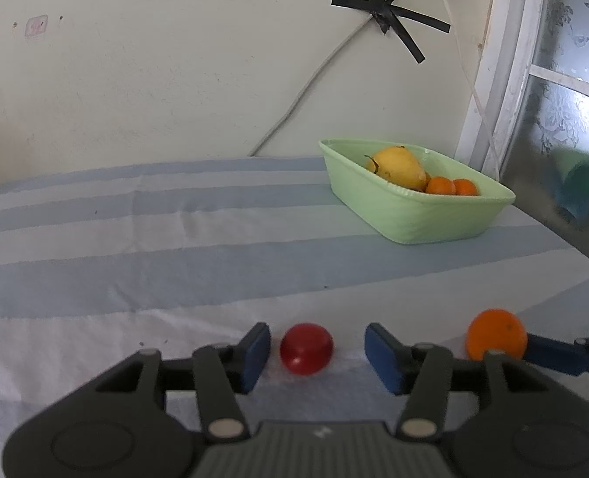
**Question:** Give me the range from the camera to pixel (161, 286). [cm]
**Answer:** ~19 cm

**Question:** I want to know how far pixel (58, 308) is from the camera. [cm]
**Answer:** ~16 cm

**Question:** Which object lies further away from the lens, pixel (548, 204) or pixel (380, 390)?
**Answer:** Pixel (548, 204)

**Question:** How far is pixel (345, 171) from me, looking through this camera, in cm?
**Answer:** ~29 cm

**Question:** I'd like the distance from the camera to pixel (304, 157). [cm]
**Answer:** ~50 cm

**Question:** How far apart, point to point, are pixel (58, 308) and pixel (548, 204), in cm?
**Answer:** ~70 cm

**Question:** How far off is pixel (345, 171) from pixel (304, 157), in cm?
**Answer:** ~22 cm

